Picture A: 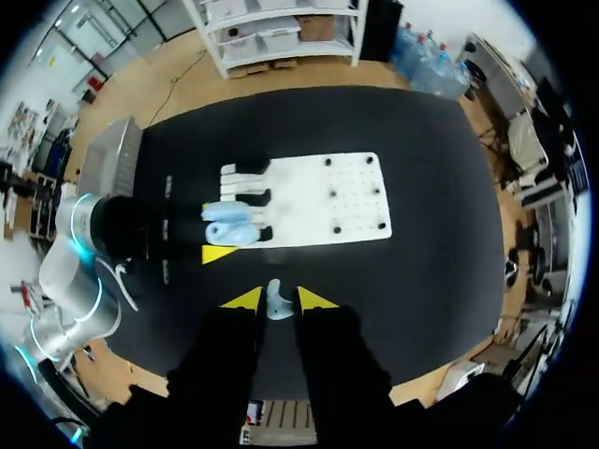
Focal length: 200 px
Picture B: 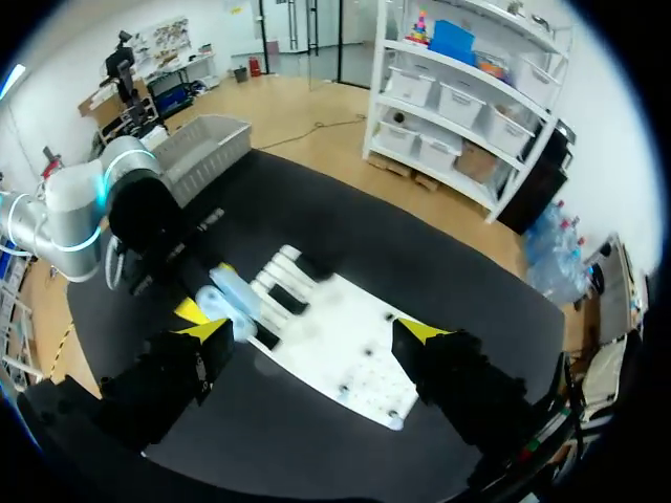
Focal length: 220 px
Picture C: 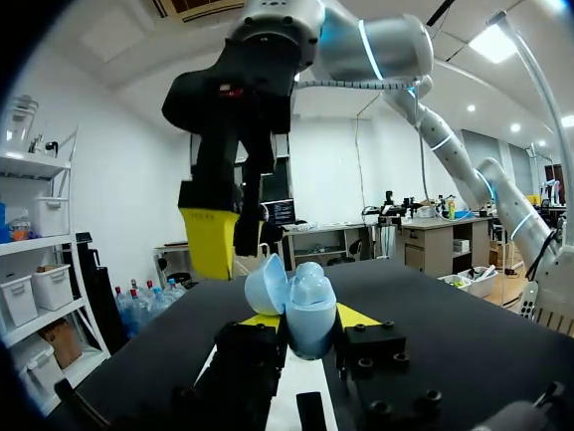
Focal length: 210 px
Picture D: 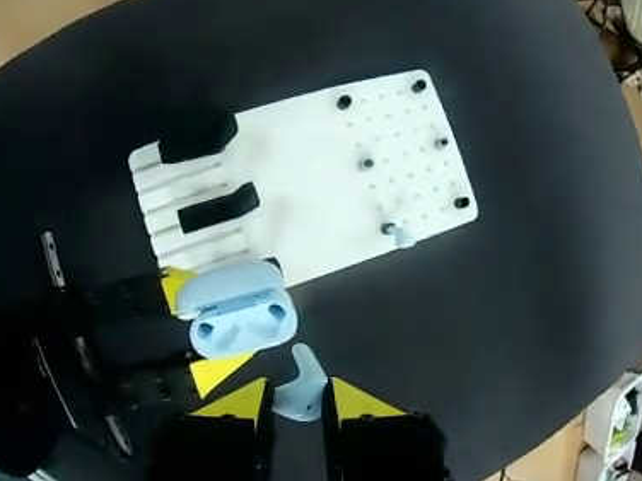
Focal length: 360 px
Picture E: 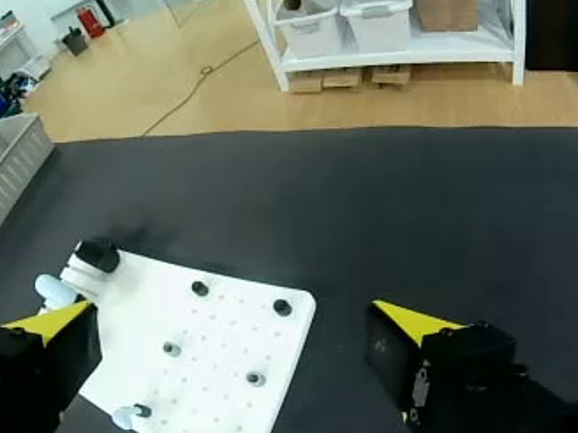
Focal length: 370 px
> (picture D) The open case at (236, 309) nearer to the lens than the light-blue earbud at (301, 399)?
no
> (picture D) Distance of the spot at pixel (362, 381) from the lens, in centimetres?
The distance from the camera to the spot at pixel (362, 381) is 32.2 cm.
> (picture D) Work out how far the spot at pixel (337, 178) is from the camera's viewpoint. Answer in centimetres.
The z-distance from the camera to the spot at pixel (337, 178) is 31.0 cm.
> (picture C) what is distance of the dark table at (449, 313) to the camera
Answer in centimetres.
The camera sees the dark table at (449, 313) at a depth of 24.7 cm.
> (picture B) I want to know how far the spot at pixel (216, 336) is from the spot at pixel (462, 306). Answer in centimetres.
The 3D distance between the spot at pixel (216, 336) and the spot at pixel (462, 306) comes to 36.6 cm.
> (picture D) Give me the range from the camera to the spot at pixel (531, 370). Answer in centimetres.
The camera is separated from the spot at pixel (531, 370) by 35.3 cm.
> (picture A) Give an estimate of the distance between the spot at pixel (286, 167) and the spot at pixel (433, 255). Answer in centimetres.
The vector from the spot at pixel (286, 167) to the spot at pixel (433, 255) has a length of 32.6 cm.
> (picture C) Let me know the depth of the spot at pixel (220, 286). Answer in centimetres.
From where the picture was taken, the spot at pixel (220, 286) is about 60.2 cm away.
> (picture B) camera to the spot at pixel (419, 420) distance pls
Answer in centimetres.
Looking through the camera, the spot at pixel (419, 420) is about 21.7 cm away.
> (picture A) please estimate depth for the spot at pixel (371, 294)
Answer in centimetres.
The distance from the camera to the spot at pixel (371, 294) is 30.1 cm.
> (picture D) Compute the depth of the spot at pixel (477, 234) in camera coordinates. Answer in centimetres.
The picture puts the spot at pixel (477, 234) at a depth of 33.9 cm.
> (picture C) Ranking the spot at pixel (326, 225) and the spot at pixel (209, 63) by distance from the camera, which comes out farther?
Between the spot at pixel (326, 225) and the spot at pixel (209, 63), the object deeper in the scene is the spot at pixel (326, 225).
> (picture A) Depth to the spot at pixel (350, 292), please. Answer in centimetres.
The camera's distance to the spot at pixel (350, 292) comes out to 30.5 cm.
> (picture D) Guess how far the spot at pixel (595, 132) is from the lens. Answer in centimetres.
The spot at pixel (595, 132) has a depth from the camera of 37.2 cm.
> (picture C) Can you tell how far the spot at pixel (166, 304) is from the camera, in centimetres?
In camera coordinates, the spot at pixel (166, 304) has a depth of 137.4 cm.
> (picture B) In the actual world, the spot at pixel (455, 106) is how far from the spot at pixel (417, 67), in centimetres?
The segment joining the spot at pixel (455, 106) and the spot at pixel (417, 67) has a length of 46.8 cm.
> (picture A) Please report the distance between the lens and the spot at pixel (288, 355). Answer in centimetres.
The scene depth at the spot at pixel (288, 355) is 29.4 cm.
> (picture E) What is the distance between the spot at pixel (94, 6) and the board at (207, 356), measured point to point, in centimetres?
Straight-line distance, the spot at pixel (94, 6) to the board at (207, 356): 469.0 cm.
